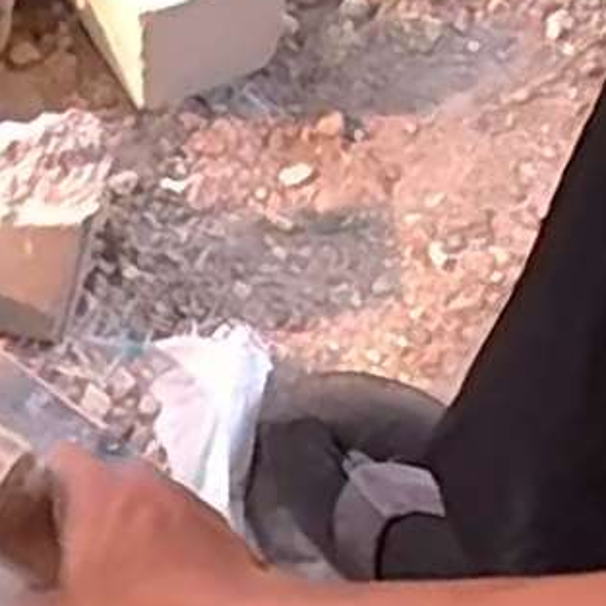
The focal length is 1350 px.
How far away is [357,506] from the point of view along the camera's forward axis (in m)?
0.666

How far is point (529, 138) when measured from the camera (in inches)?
33.55

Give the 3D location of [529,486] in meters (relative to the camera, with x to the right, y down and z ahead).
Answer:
(0.087, 0.071, 0.532)

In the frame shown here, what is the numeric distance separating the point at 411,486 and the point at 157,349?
176 millimetres

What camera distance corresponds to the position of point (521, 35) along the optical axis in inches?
34.87

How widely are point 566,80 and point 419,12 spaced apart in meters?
0.104

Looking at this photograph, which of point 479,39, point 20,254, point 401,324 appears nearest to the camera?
point 20,254

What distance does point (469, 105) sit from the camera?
33.85 inches

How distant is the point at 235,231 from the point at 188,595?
1.159 ft

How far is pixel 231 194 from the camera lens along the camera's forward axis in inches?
32.66

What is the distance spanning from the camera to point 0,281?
72.7 centimetres

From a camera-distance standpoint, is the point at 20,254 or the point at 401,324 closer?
the point at 20,254

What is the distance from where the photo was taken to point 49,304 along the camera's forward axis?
73.5cm

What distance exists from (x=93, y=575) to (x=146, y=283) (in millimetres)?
300

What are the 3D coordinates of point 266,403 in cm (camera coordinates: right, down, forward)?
(-2.0, 5.5, 74.3)

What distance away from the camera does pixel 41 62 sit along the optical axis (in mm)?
873

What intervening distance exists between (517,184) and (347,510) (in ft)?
0.877

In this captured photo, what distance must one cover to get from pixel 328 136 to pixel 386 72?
60 millimetres

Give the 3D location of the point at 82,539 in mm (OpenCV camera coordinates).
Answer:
(-87, 93, 529)

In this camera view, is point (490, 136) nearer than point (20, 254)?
No

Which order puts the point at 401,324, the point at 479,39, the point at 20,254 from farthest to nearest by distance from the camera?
the point at 479,39
the point at 401,324
the point at 20,254

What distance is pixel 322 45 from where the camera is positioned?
0.880m
